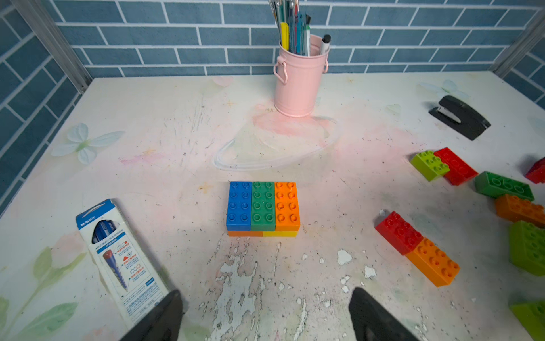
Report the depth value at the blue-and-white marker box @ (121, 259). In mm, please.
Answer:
237 millimetres
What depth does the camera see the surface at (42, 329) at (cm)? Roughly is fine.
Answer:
21 centimetres
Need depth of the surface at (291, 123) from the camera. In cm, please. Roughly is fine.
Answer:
41 centimetres
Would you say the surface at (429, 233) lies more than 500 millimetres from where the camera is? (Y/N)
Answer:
N
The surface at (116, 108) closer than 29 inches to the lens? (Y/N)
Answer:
Y
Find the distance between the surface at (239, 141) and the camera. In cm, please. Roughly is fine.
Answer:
37 centimetres
